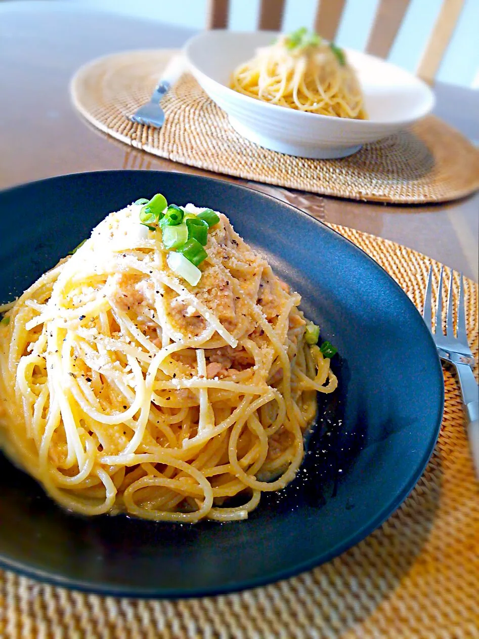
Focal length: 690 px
> What's the depth of the pile of spaghetti @ x=303, y=77 in this frame? Measure in centimetres. A rough figure will do. Tell me briefly.
Close to 67 cm.
> how far is it the pile of spaghetti @ x=303, y=77 to the silver fork @ x=160, y=92
Measure in centimetres. A rough figure will do. Tell me briefly.
My estimate is 14 cm.
> Note to self: check how much farther the white bowl rim @ x=308, y=113 is from the camera than the spot at x=101, y=263. Measure in centimetres. A rough figure will do. Tell me briefly.
by 15 cm
> So how far away from us is the silver fork @ x=160, y=92 in this picture? Measure in centimetres. A rough figure will do. Tell me briefly.
Somewhere near 67 cm.
> Tell me the distance between the camera and the spot at x=389, y=216. Measure in centimetres. A rough figure will do. Tell me briefly.
Around 59 cm.
> If I'm looking through this camera, how far away is the spot at x=450, y=338? Measure in centimetres. A rough figure will do. Tell me briefly.
I'd estimate 46 cm.
> Need depth of the spot at x=47, y=440 from the camera. Measure in centimetres. A rough figure will do. Tell me briefly.
The camera is 39 cm from the spot at x=47, y=440.
> Measure the straight-line distance from the white bowl rim @ x=308, y=113 to the spot at x=389, y=216. Measure in centimetres. A rough figure will do. Tell me briefly.
Straight line: 11 cm.
